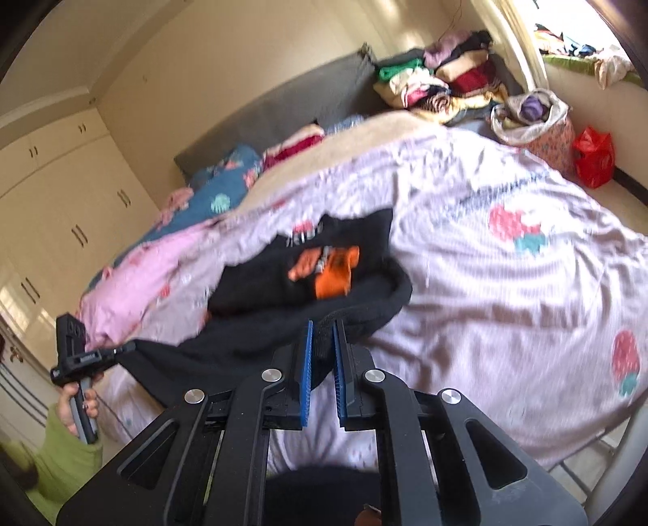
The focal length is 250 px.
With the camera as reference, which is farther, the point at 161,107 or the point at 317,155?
the point at 161,107

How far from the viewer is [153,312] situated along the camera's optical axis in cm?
67.2

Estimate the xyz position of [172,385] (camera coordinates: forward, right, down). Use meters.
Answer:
(0.258, -0.199, 0.161)

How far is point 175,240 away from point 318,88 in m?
1.682

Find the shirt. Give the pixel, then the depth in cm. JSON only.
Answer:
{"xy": [284, 275], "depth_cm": 43.2}

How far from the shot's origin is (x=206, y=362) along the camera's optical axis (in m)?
0.291

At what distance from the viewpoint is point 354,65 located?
61.76 inches

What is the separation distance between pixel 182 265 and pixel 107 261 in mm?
1864

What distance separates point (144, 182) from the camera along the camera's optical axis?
2.399 m

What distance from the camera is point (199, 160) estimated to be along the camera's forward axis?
6.897 feet

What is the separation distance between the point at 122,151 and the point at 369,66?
298.4 centimetres

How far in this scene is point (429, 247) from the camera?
0.332 m

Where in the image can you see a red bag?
[593,158]

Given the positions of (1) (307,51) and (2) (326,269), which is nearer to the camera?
(2) (326,269)

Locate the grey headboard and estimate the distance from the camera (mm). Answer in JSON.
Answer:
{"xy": [284, 105], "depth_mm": 1824}

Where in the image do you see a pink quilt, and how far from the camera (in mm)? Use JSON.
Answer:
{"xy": [134, 279], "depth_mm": 787}

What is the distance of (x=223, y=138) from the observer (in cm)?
200.3

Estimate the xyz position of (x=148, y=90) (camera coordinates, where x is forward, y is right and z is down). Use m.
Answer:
(1.727, -1.952, -1.968)

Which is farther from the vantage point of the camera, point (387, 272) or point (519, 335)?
point (387, 272)

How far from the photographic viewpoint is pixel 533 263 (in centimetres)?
22.4

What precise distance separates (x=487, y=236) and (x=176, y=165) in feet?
9.713
